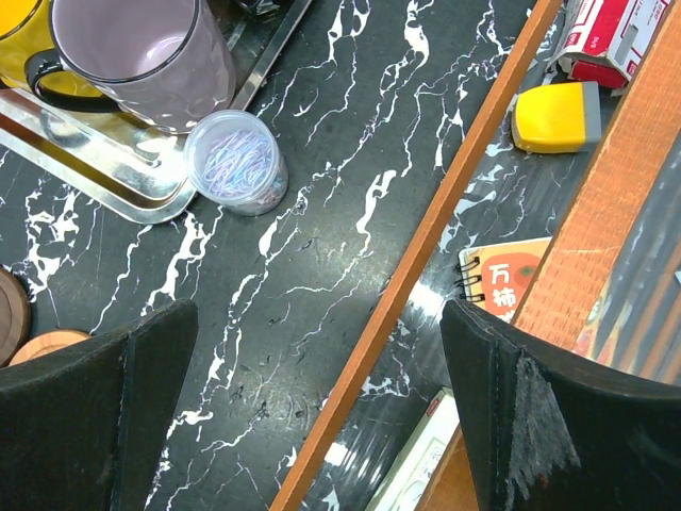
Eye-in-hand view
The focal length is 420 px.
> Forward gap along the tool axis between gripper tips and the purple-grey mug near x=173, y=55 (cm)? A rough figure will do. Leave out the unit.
16
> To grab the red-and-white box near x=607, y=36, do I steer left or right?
right
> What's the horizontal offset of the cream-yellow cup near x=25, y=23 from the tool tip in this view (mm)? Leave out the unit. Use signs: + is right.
-173
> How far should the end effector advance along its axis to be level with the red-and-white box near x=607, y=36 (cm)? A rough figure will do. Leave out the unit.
20
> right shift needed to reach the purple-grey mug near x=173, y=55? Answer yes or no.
No
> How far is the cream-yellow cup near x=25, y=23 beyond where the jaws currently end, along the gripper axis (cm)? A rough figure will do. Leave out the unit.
18
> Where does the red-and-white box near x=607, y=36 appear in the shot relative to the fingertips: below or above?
Above
